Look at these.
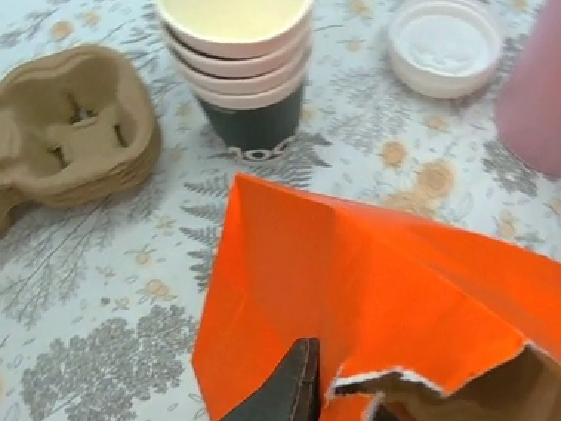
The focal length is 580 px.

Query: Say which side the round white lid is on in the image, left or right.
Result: right
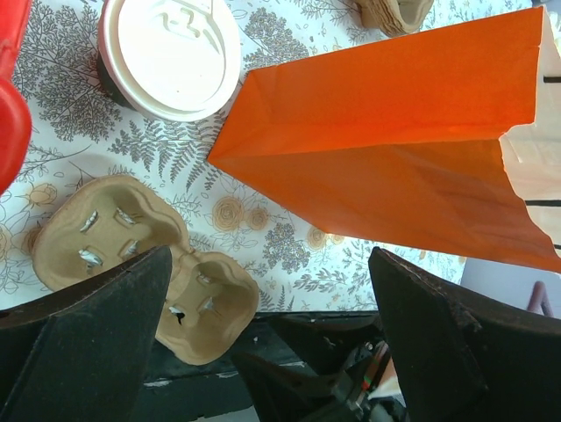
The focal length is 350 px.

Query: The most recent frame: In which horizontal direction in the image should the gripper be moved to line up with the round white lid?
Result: left
